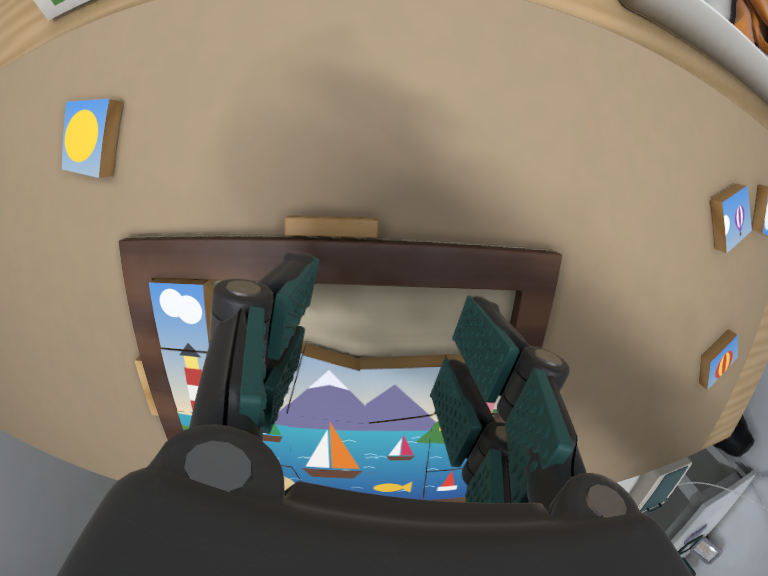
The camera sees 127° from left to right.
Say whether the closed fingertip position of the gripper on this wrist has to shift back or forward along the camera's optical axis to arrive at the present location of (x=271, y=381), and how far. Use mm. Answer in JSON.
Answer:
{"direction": "back", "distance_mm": 27}

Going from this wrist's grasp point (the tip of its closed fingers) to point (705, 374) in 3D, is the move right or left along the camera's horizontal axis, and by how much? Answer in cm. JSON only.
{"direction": "right", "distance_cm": 33.4}

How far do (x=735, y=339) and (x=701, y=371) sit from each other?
52 mm

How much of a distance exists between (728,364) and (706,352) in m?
0.046

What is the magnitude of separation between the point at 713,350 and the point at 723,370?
3.8 cm

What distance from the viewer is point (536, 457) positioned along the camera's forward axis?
6.1 cm

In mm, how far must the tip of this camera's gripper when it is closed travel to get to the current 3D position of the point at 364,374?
74

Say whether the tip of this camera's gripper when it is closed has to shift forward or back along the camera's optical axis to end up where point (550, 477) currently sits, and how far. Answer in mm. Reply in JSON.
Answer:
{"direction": "back", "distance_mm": 73}

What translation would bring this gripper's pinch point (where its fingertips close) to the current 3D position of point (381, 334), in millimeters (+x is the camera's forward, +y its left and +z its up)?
(79, 0, -4)

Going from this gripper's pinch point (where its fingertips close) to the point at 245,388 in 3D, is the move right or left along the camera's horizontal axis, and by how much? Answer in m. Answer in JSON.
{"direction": "left", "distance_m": 0.020}

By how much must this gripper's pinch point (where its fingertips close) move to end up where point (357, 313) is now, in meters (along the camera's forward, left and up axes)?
(0.073, 0.014, 0.009)

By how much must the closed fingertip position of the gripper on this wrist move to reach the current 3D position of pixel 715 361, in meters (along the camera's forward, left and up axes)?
(0.103, -0.335, -0.050)

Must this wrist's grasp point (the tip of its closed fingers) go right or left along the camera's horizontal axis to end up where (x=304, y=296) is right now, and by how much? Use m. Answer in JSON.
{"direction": "left", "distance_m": 0.025}

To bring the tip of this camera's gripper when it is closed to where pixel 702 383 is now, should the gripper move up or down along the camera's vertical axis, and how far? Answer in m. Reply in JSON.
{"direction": "down", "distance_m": 0.078}

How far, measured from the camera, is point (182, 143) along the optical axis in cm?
16.5

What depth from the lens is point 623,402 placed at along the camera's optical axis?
0.822ft

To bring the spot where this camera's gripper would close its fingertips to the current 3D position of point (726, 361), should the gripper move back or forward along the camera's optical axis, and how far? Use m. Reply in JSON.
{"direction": "forward", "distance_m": 0.106}

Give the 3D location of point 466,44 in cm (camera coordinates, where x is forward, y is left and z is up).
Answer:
(15.7, -4.6, 13.6)

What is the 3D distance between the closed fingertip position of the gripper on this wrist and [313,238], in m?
0.081

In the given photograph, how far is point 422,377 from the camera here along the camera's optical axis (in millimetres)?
199
